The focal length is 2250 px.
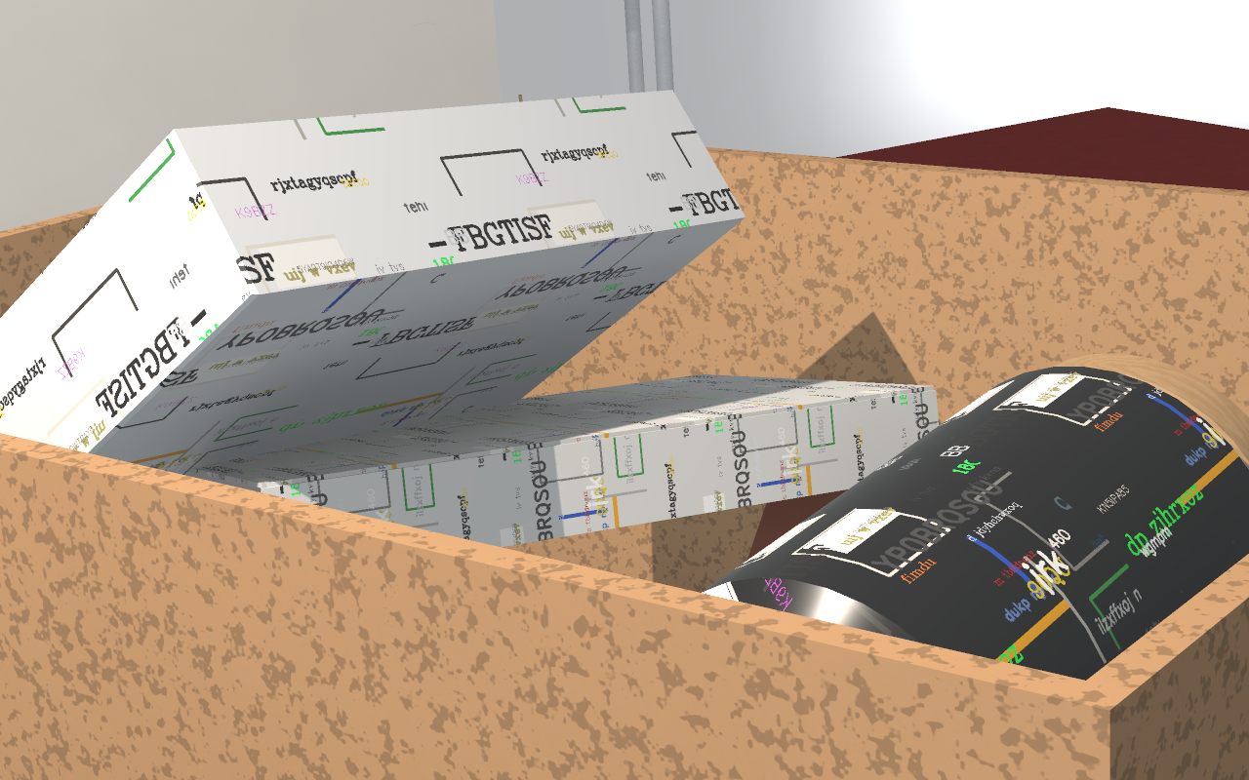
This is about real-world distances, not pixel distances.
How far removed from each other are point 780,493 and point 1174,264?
0.134m

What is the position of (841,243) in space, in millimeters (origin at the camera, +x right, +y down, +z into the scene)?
(63, -43, 654)

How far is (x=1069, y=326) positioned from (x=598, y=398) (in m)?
0.130

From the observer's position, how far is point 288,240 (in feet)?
1.486

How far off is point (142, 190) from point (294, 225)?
31mm

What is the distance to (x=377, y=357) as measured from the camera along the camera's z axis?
51.9 centimetres

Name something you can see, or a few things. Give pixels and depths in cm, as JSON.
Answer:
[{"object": "box", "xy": [352, 274], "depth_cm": 46.1}]

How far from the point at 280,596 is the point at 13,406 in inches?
5.15

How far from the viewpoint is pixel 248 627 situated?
0.397m

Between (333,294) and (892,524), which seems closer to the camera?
(892,524)

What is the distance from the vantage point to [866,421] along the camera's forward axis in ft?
1.789

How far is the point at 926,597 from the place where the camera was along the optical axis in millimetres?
395

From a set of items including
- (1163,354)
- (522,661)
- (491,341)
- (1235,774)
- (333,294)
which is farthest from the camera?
(1163,354)

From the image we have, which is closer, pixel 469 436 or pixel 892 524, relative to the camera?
pixel 892 524

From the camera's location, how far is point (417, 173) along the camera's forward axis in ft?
1.611

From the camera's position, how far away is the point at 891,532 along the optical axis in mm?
412

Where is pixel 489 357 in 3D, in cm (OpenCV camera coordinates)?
(-3.4, -0.8, 56.8)

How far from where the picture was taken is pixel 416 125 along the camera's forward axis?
500mm
